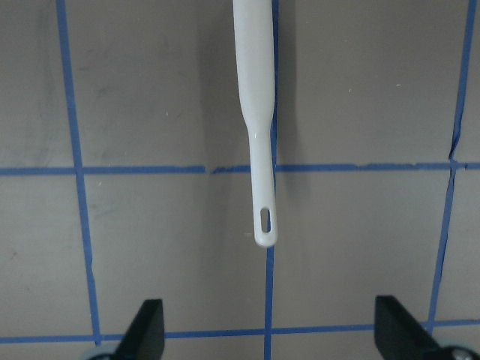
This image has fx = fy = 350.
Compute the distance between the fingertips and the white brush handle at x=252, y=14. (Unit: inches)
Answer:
11.8 inches
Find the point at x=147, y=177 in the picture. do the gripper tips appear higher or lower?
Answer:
lower
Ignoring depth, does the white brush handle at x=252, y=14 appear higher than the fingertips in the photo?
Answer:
yes
